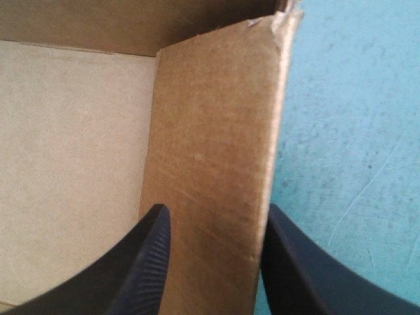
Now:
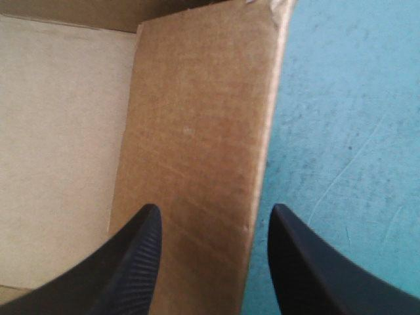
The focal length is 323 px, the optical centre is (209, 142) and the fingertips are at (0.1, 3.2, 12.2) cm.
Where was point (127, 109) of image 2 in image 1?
[148, 134]
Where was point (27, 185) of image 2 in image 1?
[45, 208]
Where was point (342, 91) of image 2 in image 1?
[360, 109]
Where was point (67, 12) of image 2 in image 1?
[80, 38]
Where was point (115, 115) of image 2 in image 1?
[130, 137]
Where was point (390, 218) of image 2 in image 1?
[414, 238]
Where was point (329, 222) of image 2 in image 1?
[350, 243]
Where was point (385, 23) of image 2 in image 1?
[403, 41]
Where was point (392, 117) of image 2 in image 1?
[412, 134]
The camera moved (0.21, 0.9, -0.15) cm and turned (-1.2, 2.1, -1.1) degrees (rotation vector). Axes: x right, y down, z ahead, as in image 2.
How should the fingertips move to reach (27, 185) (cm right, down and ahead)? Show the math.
In image 1: (45, 208)
Lens distortion: small
Without the rotation = (45, 208) rotated by (1.2, -2.1, 1.1) degrees = (29, 199)
Shift in y = 199 - 185 = 14 px
Pixels from centre = 199 - 142 = 57 px
Depth = (focal length * move down - pixels from centre * move ahead) / shift = (323 * 0.9 - 57 * (-0.15)) / 14 = (290.7 - (-8.55)) / 14 = 299.25 / 14 = 21.4 cm
Right of the camera ≈ -11.9 cm
Down from the camera ≈ 2.8 cm
From the fingertips = (right, down, depth) - fingertips = (-11.9, 2.8, 21.4) - (0.1, 3.2, 12.2) = (-12.0, -0.4, 9.2) cm
Between the fingers? no
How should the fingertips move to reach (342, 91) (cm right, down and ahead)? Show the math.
In image 1: (360, 109)
Lens distortion: small
Without the rotation = (360, 109) rotated by (1.2, -2.1, 1.1) degrees = (347, 105)
Shift in y = 105 - 91 = 14 px
Pixels from centre = 105 - 142 = -37 px
Depth = (focal length * move down - pixels from centre * move ahead) / shift = (323 * 0.9 - (-37) * (-0.15)) / 14 = (290.7 - 5.55) / 14 = 285.15 / 14 = 20.4 cm
Right of the camera = (x - centre x) * depth / focal length = (342 - 209) * 20.4 / 323 = 8.4 cm
Down from the camera = (y - centre y) * depth / focal length = (91 - 142) * 20.4 / 323 = -3.2 cm
From the fingertips = (right, down, depth) - fingertips = (8.4, -3.2, 20.4) - (0.1, 3.2, 12.2) = (8.3, -6.4, 8.2) cm
Between the fingers? no
